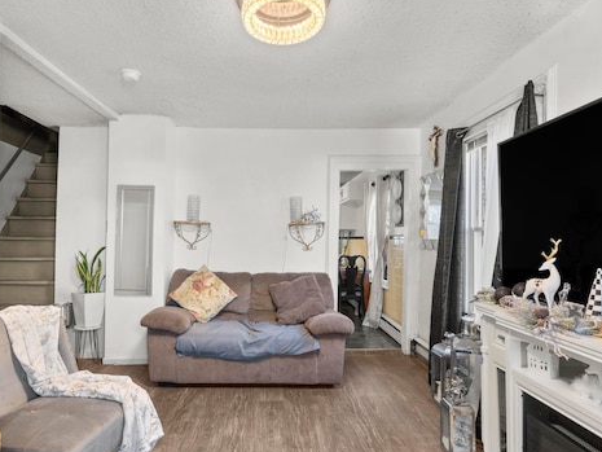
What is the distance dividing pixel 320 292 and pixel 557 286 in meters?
2.24

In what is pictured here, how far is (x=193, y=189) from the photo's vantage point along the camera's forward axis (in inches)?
155

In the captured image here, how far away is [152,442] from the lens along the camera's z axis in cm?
180

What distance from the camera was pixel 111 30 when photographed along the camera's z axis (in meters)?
2.08

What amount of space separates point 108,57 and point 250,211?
206 centimetres

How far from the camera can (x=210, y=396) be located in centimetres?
280

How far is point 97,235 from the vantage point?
12.0 ft

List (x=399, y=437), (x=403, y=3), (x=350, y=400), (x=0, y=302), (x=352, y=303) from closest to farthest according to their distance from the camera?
(x=403, y=3) < (x=399, y=437) < (x=350, y=400) < (x=0, y=302) < (x=352, y=303)

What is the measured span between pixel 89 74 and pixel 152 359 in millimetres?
2366

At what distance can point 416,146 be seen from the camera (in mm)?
4171

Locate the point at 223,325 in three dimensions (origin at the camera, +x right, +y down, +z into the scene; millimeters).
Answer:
(-725, 920, 3156)

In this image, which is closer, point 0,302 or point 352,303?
point 0,302

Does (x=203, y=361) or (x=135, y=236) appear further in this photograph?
(x=135, y=236)

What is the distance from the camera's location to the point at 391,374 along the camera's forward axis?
3.43 meters

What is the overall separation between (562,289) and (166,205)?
10.7ft

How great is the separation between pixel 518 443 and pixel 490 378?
1.18ft

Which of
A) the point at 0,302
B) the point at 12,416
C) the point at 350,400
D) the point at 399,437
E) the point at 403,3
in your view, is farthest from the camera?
the point at 0,302

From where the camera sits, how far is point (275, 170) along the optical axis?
4059 millimetres

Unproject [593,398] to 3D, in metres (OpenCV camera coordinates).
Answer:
(1.08, 0.64, 1.40)

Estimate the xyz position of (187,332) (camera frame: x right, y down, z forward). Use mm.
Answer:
(-1010, 935, 2983)

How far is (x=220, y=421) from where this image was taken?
241cm

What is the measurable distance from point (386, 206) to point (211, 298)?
3062 millimetres
